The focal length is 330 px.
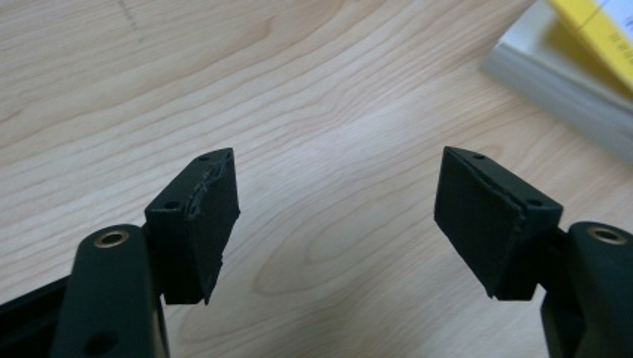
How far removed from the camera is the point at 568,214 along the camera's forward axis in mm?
137

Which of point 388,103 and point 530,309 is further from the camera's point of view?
point 388,103

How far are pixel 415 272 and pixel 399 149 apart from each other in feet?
0.180

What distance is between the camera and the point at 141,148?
144mm

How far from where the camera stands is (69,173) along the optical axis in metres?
0.137

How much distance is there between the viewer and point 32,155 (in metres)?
0.141

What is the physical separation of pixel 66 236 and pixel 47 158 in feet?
0.131

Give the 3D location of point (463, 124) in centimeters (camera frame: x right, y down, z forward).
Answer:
(7.1, -2.7, 15.7)

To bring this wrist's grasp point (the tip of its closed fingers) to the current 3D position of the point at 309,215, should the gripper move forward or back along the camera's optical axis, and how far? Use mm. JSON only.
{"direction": "forward", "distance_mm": 25}

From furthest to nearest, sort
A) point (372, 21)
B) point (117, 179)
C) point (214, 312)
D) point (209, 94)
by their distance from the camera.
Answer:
point (372, 21), point (209, 94), point (117, 179), point (214, 312)

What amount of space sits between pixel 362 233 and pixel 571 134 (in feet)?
0.383

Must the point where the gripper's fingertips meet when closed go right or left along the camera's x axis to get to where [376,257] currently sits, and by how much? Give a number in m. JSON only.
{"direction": "right", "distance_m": 0.019}

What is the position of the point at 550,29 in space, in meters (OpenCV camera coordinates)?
(0.111, -0.072, 0.153)

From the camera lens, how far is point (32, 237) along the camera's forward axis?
12.5 centimetres

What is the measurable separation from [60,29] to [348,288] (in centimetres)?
20.4

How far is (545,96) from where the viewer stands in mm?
162

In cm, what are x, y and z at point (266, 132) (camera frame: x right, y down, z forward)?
(-2.3, -2.2, 15.0)

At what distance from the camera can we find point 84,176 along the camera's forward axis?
137mm

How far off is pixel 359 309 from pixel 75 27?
0.207m

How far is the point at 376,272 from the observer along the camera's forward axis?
0.407ft

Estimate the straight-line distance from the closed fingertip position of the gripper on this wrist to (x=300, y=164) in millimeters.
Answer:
38

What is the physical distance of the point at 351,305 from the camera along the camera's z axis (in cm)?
11.8

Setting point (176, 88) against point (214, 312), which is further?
point (176, 88)

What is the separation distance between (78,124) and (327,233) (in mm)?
125

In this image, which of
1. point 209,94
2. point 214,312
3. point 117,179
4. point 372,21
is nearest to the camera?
point 214,312

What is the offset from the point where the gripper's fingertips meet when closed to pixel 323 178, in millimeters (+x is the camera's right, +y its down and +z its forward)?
(-2, 4, 33)

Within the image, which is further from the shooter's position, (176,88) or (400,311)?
(176,88)
